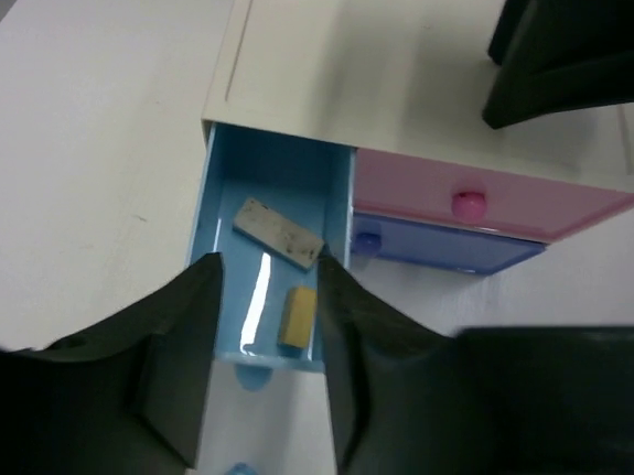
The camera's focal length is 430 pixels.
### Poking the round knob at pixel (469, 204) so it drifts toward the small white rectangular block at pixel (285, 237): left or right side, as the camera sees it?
right

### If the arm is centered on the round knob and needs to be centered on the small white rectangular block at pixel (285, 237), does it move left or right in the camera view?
left

